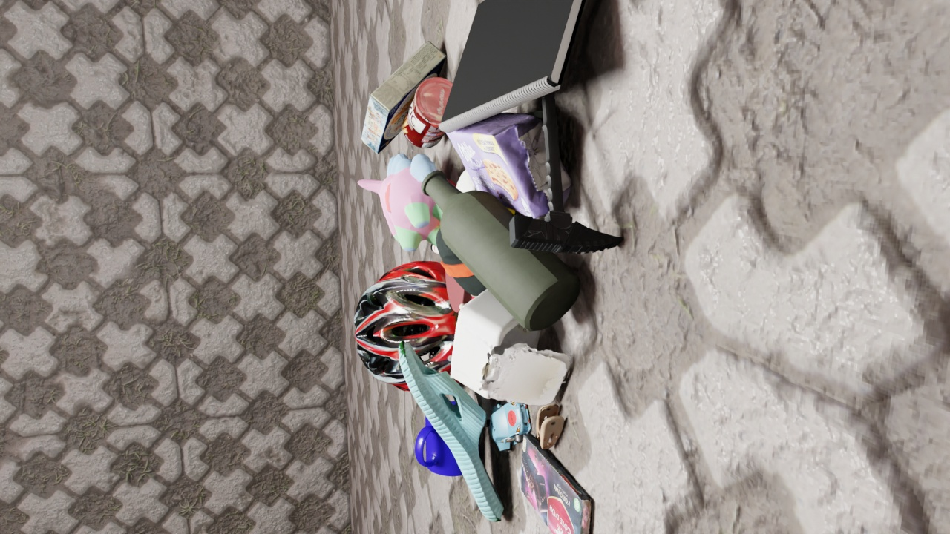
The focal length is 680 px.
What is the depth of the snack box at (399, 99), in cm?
109.8
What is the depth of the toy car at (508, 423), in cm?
84.9
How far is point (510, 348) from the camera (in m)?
0.664
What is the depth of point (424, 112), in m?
1.001
